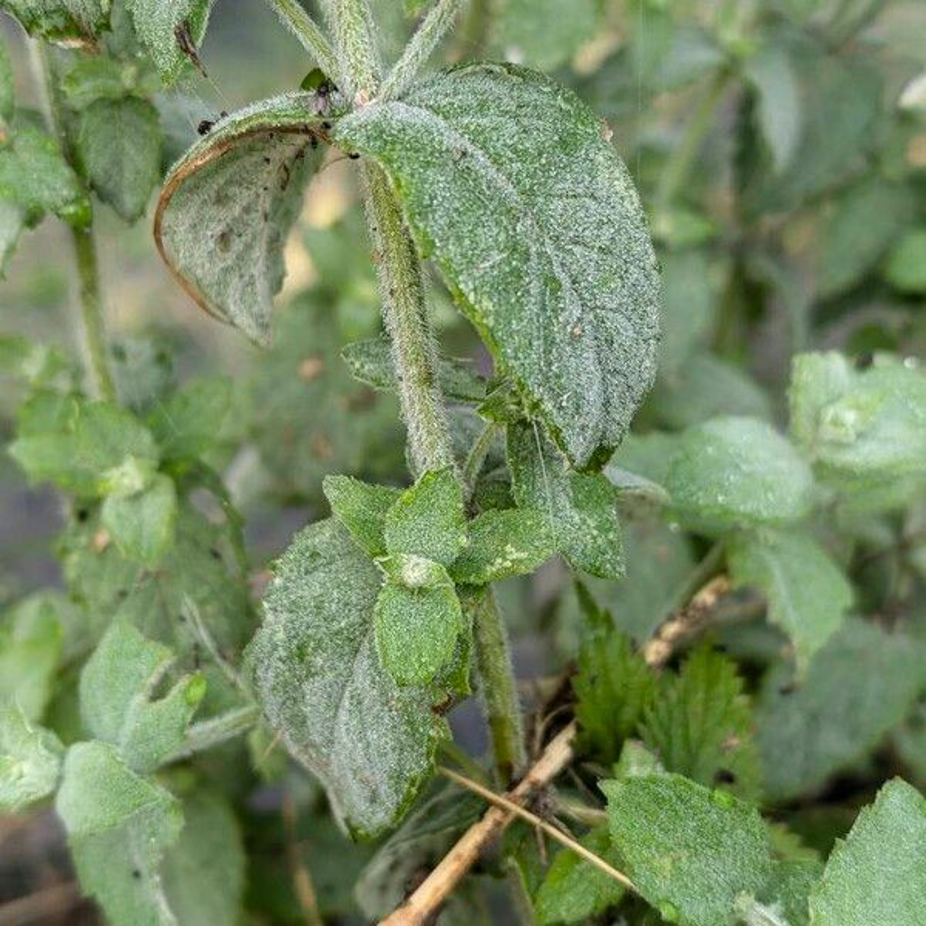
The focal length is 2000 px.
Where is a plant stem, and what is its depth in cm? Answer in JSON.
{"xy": [81, 246], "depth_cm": 41.9}
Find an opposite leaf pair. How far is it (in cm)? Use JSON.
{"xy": [431, 562], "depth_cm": 33.1}
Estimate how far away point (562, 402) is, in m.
0.311
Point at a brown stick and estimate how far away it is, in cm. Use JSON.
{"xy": [540, 773], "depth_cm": 38.4}
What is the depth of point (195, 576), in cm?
42.3
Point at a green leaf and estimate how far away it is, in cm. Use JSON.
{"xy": [539, 238], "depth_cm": 31.6}
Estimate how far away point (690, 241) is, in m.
0.525
